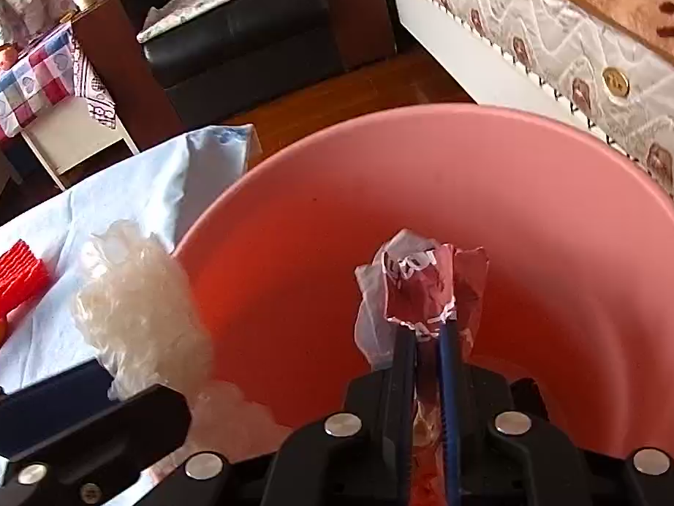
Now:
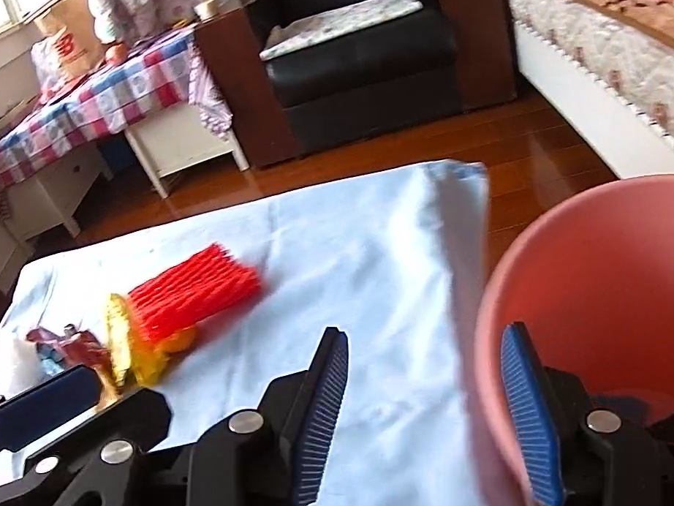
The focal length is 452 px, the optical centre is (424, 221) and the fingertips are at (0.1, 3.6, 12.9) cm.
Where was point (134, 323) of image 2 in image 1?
out of view
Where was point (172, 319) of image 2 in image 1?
out of view
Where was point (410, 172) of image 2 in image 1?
[175, 144]
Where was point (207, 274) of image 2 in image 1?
[8, 271]
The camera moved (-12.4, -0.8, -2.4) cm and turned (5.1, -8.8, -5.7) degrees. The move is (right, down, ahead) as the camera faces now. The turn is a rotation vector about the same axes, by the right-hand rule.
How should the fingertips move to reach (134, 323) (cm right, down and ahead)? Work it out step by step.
Match in image 1: out of view, so can't triangulate
Estimated depth ≈ 27.7 cm
Right of the camera ≈ -21.3 cm
Down from the camera ≈ 7.6 cm
Offset = (right, down, depth) - fingertips = (-21.3, 7.6, 27.7) - (0.1, 3.6, 12.9) = (-21.4, 4.0, 14.8) cm
Would closing now pinch that exact spot? no
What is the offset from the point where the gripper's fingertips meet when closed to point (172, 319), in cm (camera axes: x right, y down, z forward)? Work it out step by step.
Match in image 1: out of view, so can't triangulate
Estimated depth ≈ 26.1 cm
Right of the camera ≈ -16.7 cm
Down from the camera ≈ 6.5 cm
Offset = (right, down, depth) - fingertips = (-16.7, 6.5, 26.1) - (0.1, 3.6, 12.9) = (-16.8, 2.9, 13.2) cm
Would closing now pinch that exact spot? no
